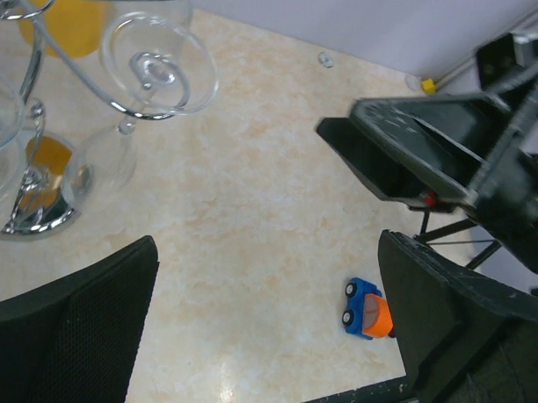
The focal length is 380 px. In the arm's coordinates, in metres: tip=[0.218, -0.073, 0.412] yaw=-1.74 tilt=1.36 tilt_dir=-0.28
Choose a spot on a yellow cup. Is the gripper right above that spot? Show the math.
Yellow cup: pixel (76, 16)
Going straight down, the gripper lands at: (118, 334)
Offset right in the picture ~ -0.114 m
Offset up in the picture ~ 0.241 m
Picture right, in the arm's axes = (cos(yaw), sin(yaw)) = (cos(-1.74), sin(-1.74)) = (-0.168, -0.986)
Picture up, in the arm's axes = (-sin(yaw), cos(yaw)) = (0.986, -0.168)
Move = offset right * picture right + offset up * picture up = -0.114 * (-0.168, -0.986) + 0.241 * (0.986, -0.168) = (0.257, 0.072) m
Goal = tip + move = (0.218, -0.073) + (0.257, 0.072) = (0.475, -0.001) m
Length of the move = sqrt(0.257**2 + 0.072**2) = 0.267 m
Lined up (within 0.02 m)? 0.267 >= 0.02, so no
